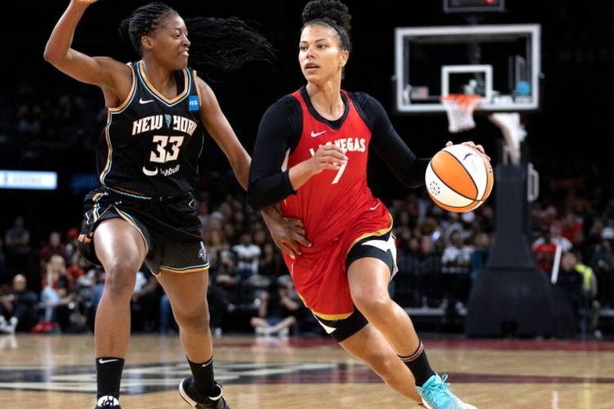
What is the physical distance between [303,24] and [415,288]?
11304mm

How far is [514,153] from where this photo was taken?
15148mm

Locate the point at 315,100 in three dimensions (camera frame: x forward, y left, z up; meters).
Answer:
(5.02, -0.04, 0.48)

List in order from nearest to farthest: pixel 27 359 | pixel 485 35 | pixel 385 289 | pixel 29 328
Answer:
pixel 385 289 → pixel 27 359 → pixel 485 35 → pixel 29 328

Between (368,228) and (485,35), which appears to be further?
(485,35)

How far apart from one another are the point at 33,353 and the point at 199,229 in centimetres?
746

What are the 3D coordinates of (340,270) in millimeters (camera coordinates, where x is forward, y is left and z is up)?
(4855, -149, -293)

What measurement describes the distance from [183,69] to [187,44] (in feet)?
0.41

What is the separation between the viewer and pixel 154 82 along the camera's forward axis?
5.15 metres

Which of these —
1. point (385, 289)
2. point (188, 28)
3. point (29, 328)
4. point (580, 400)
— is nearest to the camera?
point (385, 289)

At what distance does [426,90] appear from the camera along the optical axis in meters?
15.0

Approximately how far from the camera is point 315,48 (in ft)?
16.3

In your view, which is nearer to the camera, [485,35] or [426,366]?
[426,366]

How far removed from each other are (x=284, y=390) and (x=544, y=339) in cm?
752

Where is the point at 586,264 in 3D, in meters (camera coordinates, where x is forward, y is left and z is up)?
(16.03, -4.13, -0.89)

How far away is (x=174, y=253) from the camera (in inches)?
200

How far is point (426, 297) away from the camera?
1622 cm

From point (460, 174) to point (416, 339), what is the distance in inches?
30.5

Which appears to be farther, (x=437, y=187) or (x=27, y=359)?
(x=27, y=359)

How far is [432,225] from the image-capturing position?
1723cm

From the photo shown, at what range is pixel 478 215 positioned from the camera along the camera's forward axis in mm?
17699

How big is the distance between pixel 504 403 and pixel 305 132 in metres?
2.80

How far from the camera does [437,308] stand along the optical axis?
52.9 ft
